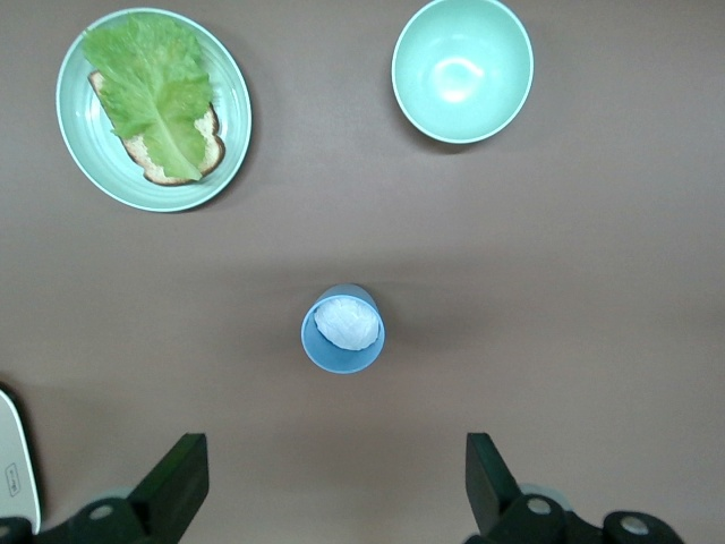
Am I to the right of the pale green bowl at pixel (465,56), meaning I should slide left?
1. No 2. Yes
1
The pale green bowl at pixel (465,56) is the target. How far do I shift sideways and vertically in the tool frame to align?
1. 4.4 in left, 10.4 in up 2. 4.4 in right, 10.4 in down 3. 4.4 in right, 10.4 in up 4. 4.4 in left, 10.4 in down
3
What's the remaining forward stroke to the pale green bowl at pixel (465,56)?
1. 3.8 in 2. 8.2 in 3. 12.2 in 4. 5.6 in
3
